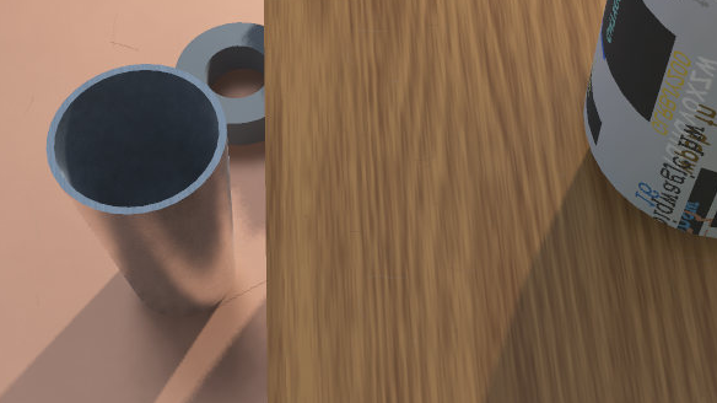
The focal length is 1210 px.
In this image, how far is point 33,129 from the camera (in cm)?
60.6

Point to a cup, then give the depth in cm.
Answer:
(147,161), 52.8 cm

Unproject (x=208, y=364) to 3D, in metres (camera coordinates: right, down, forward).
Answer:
(-0.067, 0.072, 0.539)

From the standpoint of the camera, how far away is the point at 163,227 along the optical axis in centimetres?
46.4

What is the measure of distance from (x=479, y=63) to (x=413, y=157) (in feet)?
0.104

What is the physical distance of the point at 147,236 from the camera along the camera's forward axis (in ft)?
1.537

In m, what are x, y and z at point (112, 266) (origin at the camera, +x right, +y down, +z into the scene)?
(-0.114, 0.030, 0.566)

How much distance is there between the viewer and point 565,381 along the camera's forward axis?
0.825 ft

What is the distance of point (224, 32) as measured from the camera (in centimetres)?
60.9

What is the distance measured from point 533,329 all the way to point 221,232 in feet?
0.868

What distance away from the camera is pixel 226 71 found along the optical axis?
0.619m

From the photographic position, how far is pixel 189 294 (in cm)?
52.9

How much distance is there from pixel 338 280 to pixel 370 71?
5.7 cm

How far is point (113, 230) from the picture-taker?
46.6 centimetres
